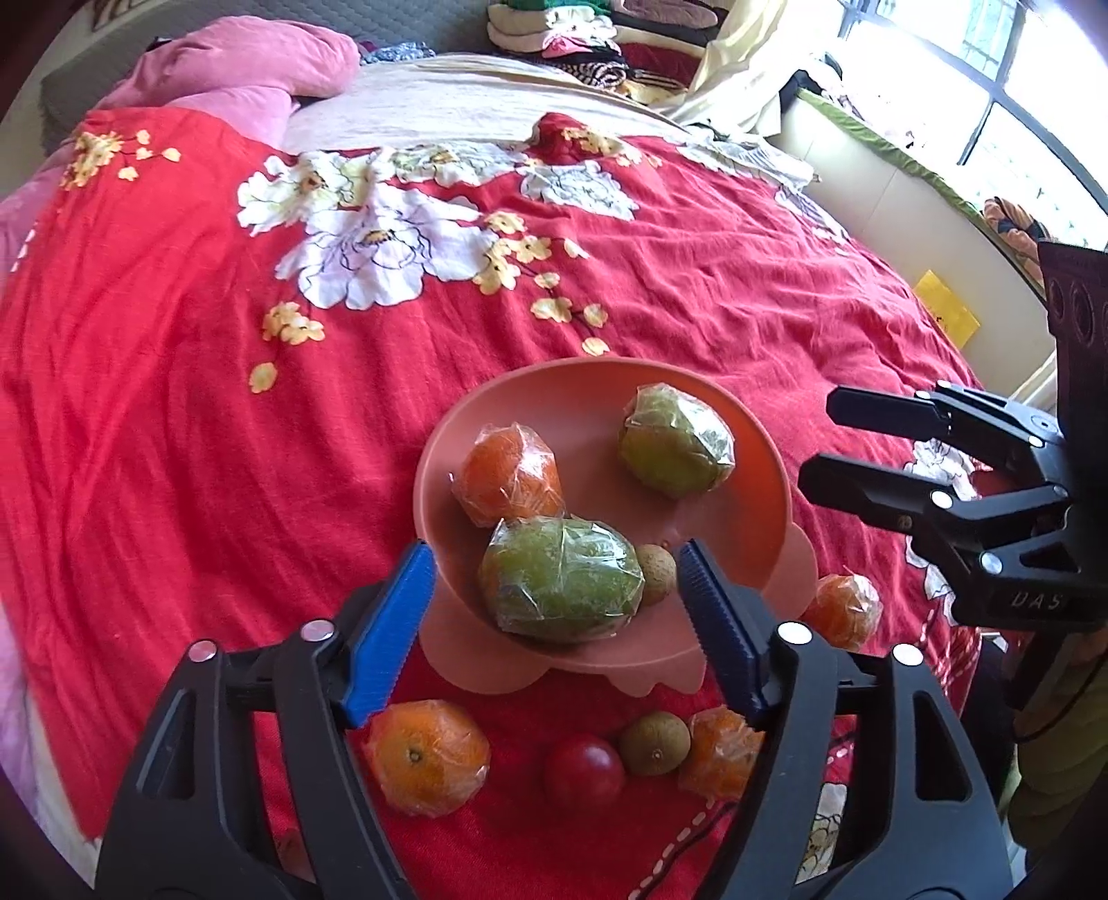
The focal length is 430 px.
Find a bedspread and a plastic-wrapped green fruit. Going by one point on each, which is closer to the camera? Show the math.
Bedspread: pixel (248, 332), depth ~ 18.8 cm
Plastic-wrapped green fruit: pixel (555, 579), depth ~ 12.8 cm
Compare the depths: 12.8 < 18.8
Closer to the camera: plastic-wrapped green fruit
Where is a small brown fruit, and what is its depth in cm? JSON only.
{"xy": [656, 745], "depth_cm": 11.7}
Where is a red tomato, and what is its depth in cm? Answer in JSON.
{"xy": [582, 776], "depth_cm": 11.0}
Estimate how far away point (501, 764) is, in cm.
11.8
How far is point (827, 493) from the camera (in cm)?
11.7
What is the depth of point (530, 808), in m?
0.110
